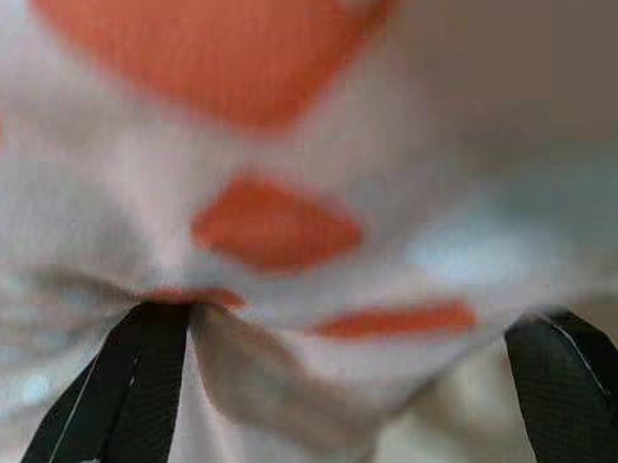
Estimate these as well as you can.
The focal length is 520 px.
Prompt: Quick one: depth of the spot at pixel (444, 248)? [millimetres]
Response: 71 mm

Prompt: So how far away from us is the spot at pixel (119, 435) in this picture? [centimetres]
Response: 7.2 cm

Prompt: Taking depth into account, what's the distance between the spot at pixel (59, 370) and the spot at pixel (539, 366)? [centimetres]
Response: 9.0 cm

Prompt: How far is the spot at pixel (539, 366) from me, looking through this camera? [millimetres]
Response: 93 mm

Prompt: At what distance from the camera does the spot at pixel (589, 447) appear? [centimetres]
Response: 7.9 cm

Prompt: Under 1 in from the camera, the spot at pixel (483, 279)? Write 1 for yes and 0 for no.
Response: 0

